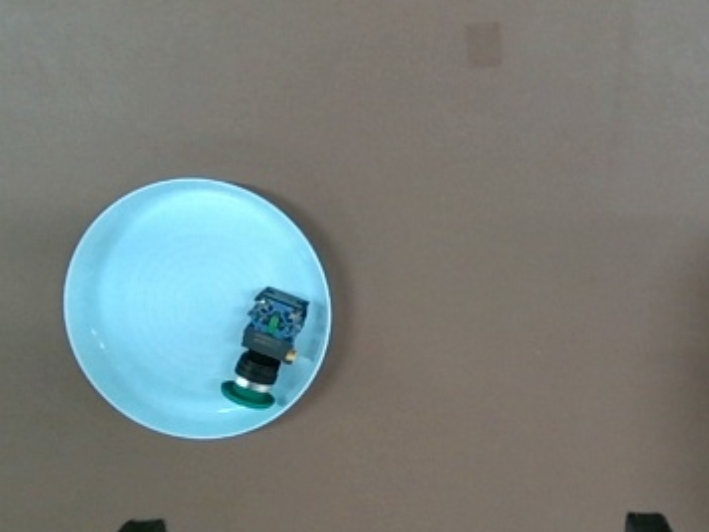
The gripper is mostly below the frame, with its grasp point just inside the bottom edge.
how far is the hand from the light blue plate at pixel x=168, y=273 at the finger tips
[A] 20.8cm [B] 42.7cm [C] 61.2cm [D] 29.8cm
[B]
